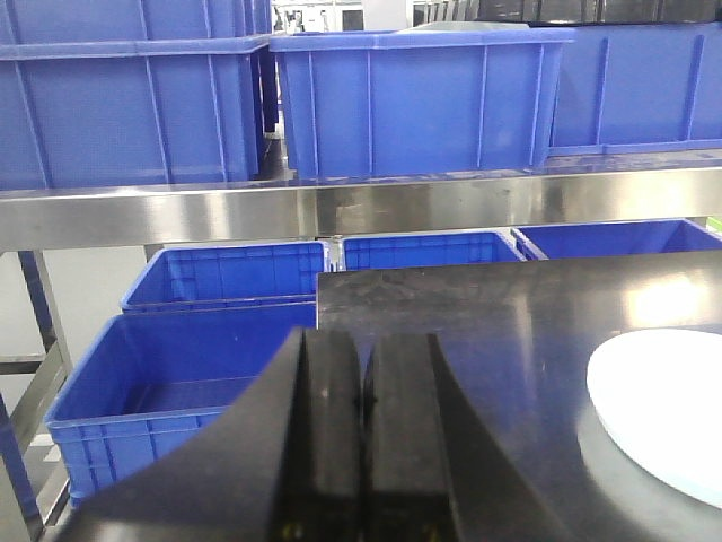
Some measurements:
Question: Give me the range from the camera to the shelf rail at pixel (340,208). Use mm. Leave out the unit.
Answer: 625

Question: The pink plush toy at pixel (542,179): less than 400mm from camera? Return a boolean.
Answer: Not in the image

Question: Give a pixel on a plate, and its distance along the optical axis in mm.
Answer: (666,412), 403mm

